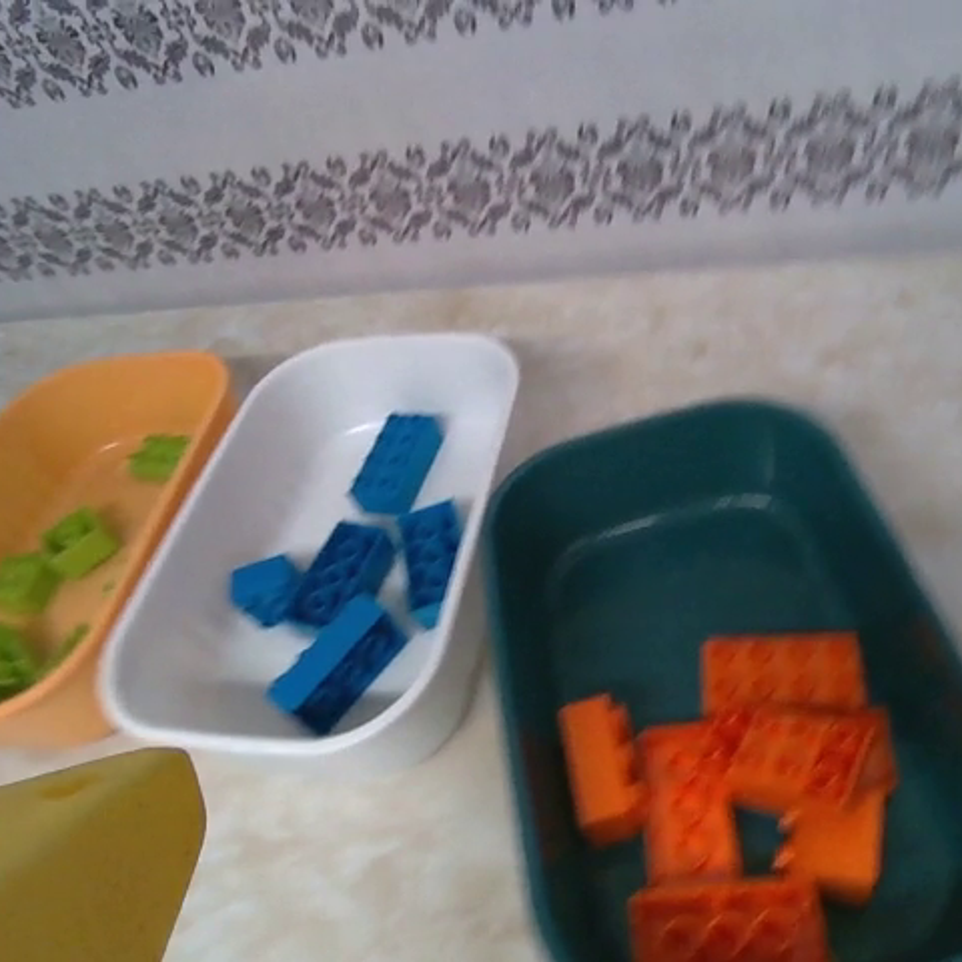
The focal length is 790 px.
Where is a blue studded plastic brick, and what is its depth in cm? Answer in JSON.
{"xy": [363, 640], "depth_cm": 37.3}
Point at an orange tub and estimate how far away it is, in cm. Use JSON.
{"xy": [51, 455], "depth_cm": 51.1}
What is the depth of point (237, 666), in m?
0.406
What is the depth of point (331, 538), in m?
0.421
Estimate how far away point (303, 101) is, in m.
0.506
